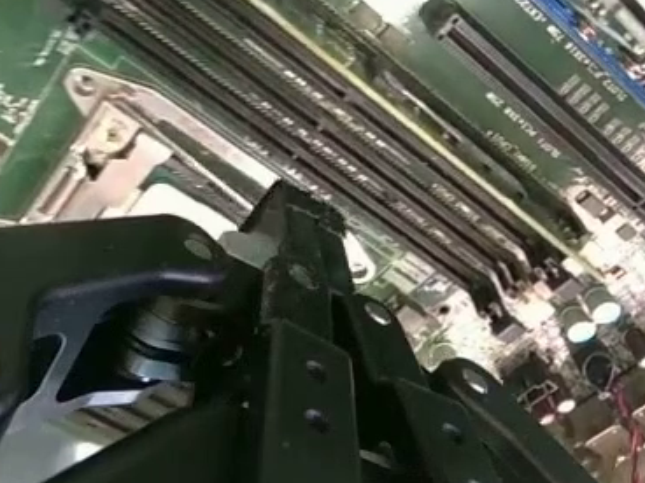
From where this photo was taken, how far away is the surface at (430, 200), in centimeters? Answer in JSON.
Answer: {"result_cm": 19.9}
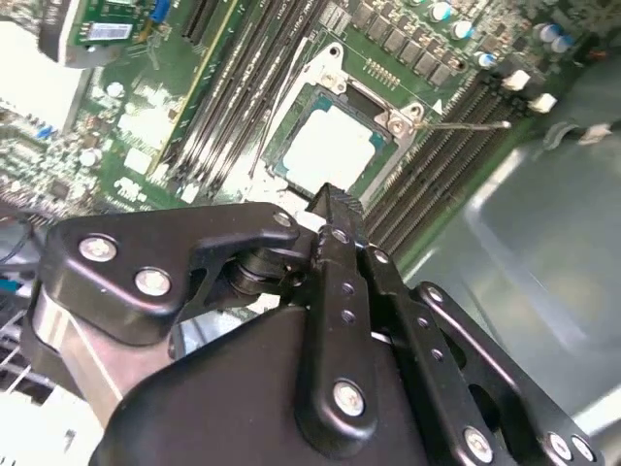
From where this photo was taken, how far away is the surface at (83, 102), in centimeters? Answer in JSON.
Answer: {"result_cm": 22.1}
